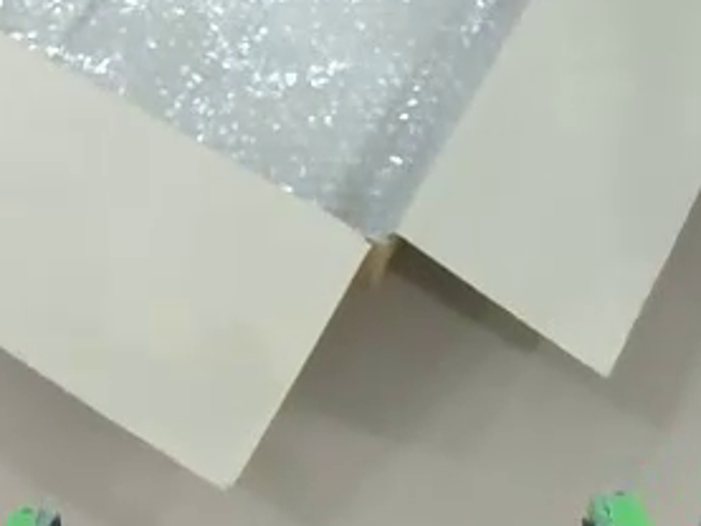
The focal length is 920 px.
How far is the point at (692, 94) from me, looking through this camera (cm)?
About 42.8 cm.

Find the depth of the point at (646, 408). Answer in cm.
About 47.1 cm.

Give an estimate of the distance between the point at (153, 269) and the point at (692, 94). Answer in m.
About 0.271 m.

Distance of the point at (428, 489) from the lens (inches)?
About 18.0 in.

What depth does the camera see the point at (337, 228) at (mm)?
About 384 mm.

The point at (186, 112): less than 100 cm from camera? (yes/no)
Yes.

